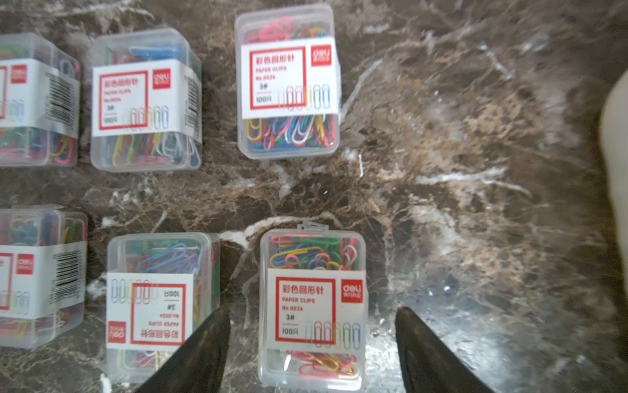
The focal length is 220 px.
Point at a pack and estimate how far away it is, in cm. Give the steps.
Pixel: (313, 307)
Edges: (259, 306), (368, 307)
Size in pixels = √((368 - 259)² + (307 - 306)²) = 109 px
Physical size ≈ 5.2 cm
Distance = focal length × physical size / size in pixels = 220 × 5.2 / 109 = 10.5 cm
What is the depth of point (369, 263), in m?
0.13
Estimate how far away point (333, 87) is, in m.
0.11
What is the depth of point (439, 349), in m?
0.07
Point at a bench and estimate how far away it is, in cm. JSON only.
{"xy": [476, 169], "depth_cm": 12.3}
